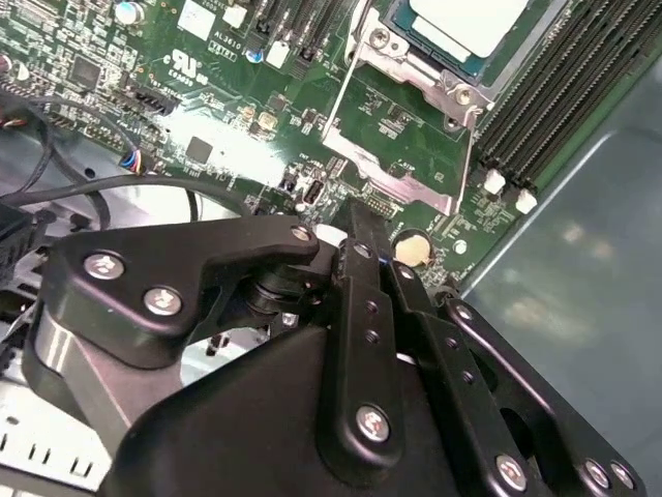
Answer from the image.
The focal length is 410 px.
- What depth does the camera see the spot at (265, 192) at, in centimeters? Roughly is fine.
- About 22 centimeters
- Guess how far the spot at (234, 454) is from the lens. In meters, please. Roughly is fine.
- About 0.06 meters
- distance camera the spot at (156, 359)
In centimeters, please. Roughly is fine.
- About 7 centimeters
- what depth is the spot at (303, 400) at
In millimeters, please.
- About 69 millimeters
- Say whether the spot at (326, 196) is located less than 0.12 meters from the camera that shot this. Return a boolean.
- False
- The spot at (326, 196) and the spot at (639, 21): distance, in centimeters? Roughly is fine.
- About 16 centimeters
